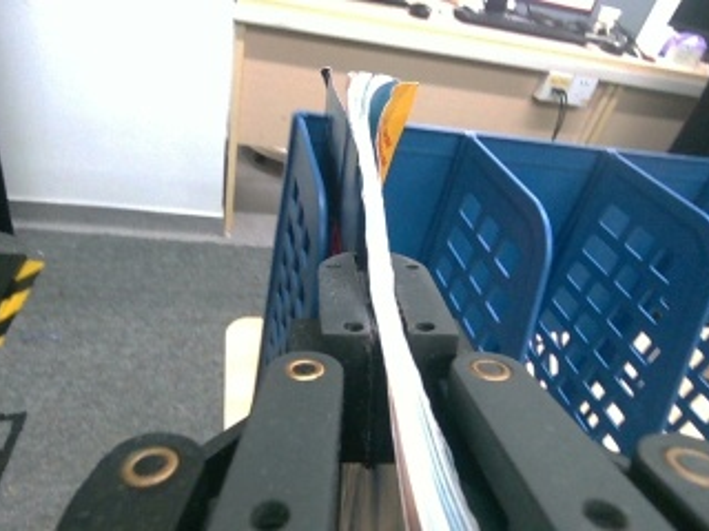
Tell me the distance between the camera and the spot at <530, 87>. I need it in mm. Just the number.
1512
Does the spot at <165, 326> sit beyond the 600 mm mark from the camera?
Yes
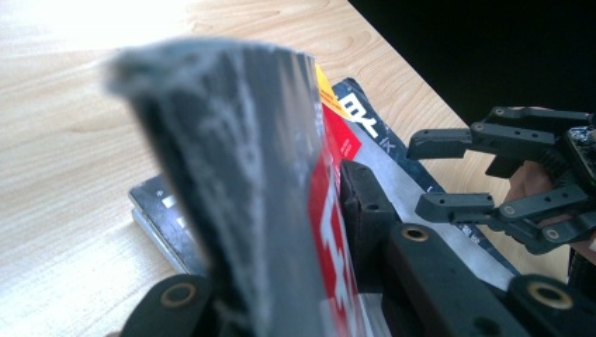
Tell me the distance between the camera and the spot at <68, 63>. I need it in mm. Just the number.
193
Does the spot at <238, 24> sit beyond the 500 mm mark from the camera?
No
